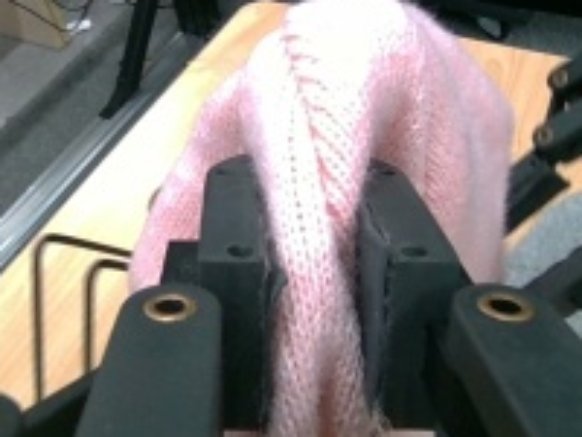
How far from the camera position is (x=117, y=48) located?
1565mm

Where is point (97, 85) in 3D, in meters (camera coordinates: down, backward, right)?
(-0.322, -1.483, -0.472)

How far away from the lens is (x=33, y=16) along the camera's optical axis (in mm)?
1541

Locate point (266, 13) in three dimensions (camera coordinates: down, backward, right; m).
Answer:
(-0.197, -0.592, -0.024)

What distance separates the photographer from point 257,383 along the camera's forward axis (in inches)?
3.20

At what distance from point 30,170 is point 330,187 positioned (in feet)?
4.482

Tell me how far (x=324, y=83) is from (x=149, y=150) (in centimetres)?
42.2

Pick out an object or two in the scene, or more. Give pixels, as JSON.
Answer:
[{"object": "pink hat", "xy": [362, 97]}]

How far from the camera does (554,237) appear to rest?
0.406 metres

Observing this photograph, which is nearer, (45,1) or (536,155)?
(536,155)

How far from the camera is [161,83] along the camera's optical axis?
1.472 m

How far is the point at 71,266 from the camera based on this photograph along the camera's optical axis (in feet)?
1.425

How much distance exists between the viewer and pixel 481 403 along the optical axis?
0.209 feet

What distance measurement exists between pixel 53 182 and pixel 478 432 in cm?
133.8

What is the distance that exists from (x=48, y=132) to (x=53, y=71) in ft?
0.736

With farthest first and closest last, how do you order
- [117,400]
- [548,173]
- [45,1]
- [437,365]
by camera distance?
1. [45,1]
2. [548,173]
3. [437,365]
4. [117,400]

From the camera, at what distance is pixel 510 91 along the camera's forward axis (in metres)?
0.496

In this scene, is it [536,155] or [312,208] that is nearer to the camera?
[312,208]
